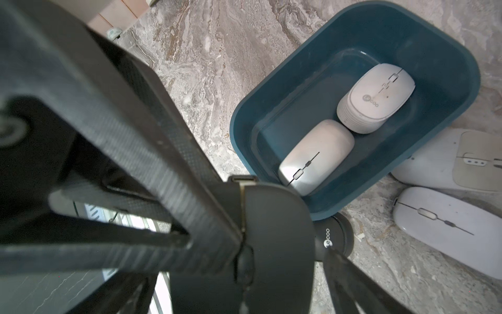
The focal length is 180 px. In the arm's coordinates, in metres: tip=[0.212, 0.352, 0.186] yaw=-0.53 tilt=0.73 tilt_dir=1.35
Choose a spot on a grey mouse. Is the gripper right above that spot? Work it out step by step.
Grey mouse: pixel (317, 155)
Going straight down, the gripper lands at: (273, 219)
Error right in the picture ≈ 0.063 m
Error up in the picture ≈ 0.081 m
Picture right, in the arm's axes = (cos(yaw), sin(yaw)) = (cos(-0.53), sin(-0.53)) = (0.863, -0.506)
Picture up, in the arm's axes = (-sin(yaw), cos(yaw)) = (0.506, 0.863)
Move = error right · picture right + error up · picture up = 0.063 · (0.863, -0.506) + 0.081 · (0.506, 0.863) = (0.095, 0.038) m
Goal = tip + move = (0.212, 0.352) + (0.095, 0.038) = (0.307, 0.390) m
Distance to move = √(0.095² + 0.038²) = 0.102 m
Lined up (within 0.02 m)? 0.102 ≥ 0.02, so no
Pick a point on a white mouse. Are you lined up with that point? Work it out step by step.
White mouse: pixel (377, 97)
Going straight down, the gripper lands at: (273, 219)
Error right in the picture ≈ 0.135 m
Error up in the picture ≈ 0.143 m
Picture right, in the arm's axes = (cos(yaw), sin(yaw)) = (cos(-0.53), sin(-0.53)) = (0.863, -0.506)
Picture up, in the arm's axes = (-sin(yaw), cos(yaw)) = (0.506, 0.863)
Move = error right · picture right + error up · picture up = 0.135 · (0.863, -0.506) + 0.143 · (0.506, 0.863) = (0.189, 0.055) m
Goal = tip + move = (0.212, 0.352) + (0.189, 0.055) = (0.401, 0.407) m
Distance to move = √(0.189² + 0.055²) = 0.197 m
Lined up (within 0.02 m)? 0.197 ≥ 0.02, so no
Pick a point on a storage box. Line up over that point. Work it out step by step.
Storage box: pixel (274, 89)
Going straight down, the gripper lands at: (273, 219)
Error right in the picture ≈ 0.011 m
Error up in the picture ≈ 0.169 m
Picture right, in the arm's axes = (cos(yaw), sin(yaw)) = (cos(-0.53), sin(-0.53)) = (0.863, -0.506)
Picture up, in the arm's axes = (-sin(yaw), cos(yaw)) = (0.506, 0.863)
Move = error right · picture right + error up · picture up = 0.011 · (0.863, -0.506) + 0.169 · (0.506, 0.863) = (0.095, 0.140) m
Goal = tip + move = (0.212, 0.352) + (0.095, 0.140) = (0.307, 0.492) m
Distance to move = √(0.095² + 0.140²) = 0.169 m
Lined up to begin with (within 0.02 m)? 0.169 ≥ 0.02, so no
